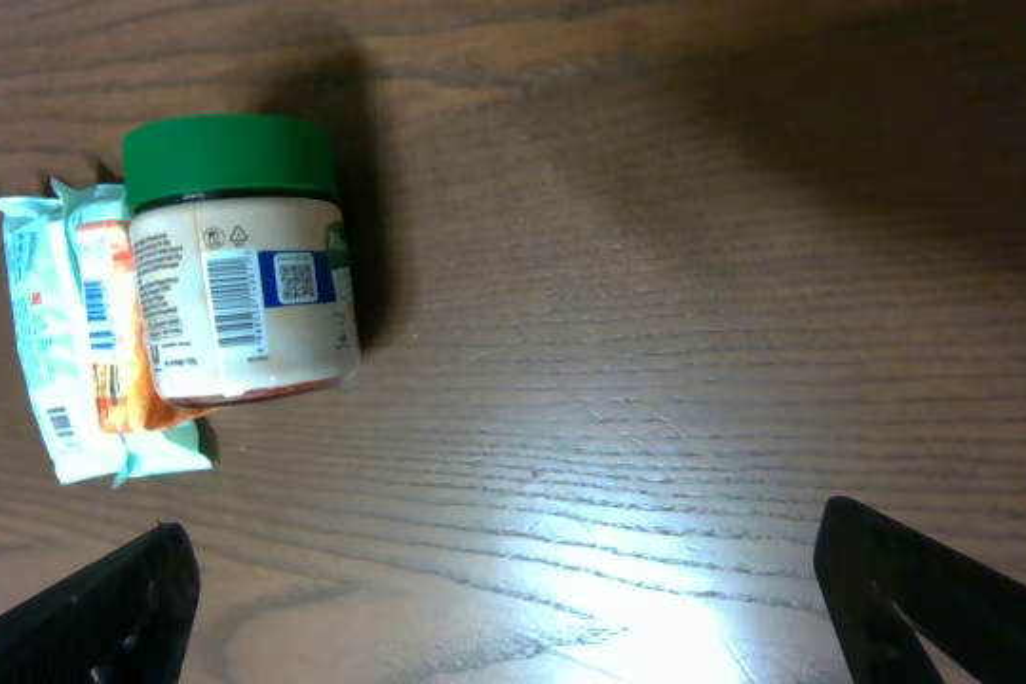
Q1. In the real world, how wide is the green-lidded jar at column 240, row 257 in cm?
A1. 6.3

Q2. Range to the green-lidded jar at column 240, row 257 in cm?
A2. 17.9

